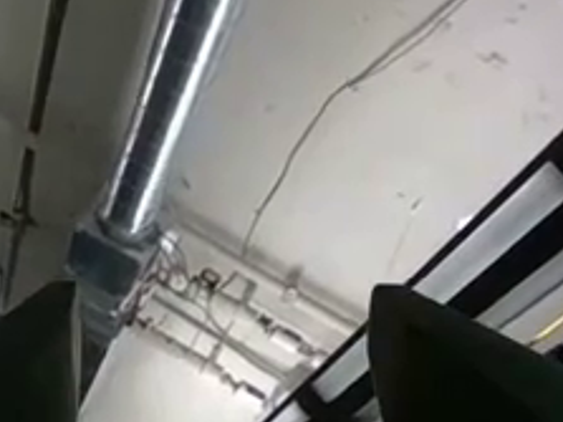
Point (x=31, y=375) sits 0.08 m from the camera.
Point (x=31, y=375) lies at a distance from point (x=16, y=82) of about 2.95 m.
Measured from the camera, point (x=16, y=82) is 2.84 m away.
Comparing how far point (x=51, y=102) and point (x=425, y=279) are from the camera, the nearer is point (x=425, y=279).
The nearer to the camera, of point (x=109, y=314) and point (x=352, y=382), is point (x=352, y=382).
